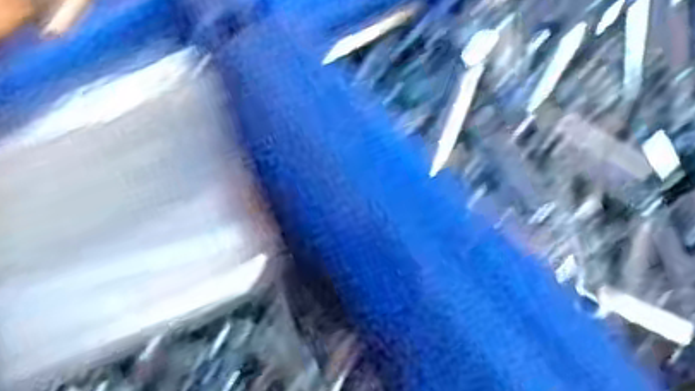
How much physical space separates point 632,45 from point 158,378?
27.0 centimetres

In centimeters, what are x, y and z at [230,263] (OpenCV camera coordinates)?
(-4.7, 2.7, 43.1)

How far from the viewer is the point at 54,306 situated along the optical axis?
1.367 feet

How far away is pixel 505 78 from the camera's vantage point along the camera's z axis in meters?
0.481

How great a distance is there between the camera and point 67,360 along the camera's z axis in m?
0.417

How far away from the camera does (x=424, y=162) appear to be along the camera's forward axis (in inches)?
18.57

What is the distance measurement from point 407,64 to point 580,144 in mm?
89

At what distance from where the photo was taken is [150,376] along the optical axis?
0.424m

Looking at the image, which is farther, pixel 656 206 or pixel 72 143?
pixel 656 206

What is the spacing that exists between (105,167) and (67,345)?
0.072 m

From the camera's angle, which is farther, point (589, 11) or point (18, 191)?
point (589, 11)

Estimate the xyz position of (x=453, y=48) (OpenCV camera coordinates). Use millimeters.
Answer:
(50, -68, 494)

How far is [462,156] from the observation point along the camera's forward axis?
0.472 meters

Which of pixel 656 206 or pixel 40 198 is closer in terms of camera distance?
pixel 40 198

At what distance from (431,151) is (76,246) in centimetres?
16.0

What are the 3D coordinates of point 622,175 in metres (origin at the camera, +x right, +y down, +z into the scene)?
(0.126, -0.009, 0.488)

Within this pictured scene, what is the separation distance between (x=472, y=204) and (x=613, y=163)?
73 millimetres

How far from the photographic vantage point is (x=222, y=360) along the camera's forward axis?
0.436m

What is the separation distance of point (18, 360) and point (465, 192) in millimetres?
199

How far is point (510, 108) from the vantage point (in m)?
0.475

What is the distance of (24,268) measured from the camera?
41.1 cm
